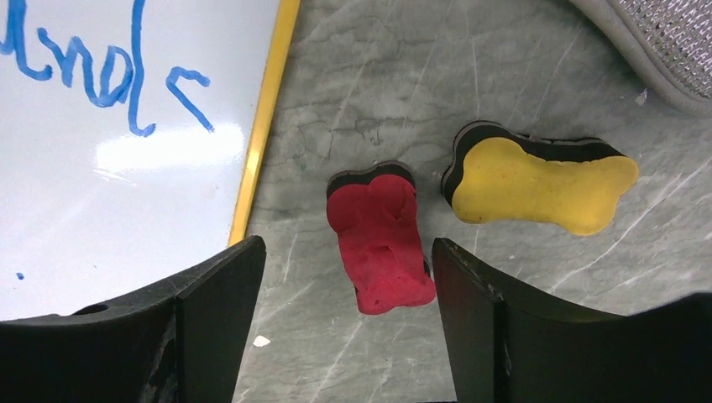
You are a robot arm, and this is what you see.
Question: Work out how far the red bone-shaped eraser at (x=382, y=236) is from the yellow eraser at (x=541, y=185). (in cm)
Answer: 6.6 centimetres

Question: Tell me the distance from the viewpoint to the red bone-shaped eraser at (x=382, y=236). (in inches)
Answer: 5.7 inches

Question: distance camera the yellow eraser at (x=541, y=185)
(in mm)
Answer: 143 millimetres

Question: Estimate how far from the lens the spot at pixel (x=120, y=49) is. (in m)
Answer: 0.121 metres

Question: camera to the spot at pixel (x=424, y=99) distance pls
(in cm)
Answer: 14.0 centimetres

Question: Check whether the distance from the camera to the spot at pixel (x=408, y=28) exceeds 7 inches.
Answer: no

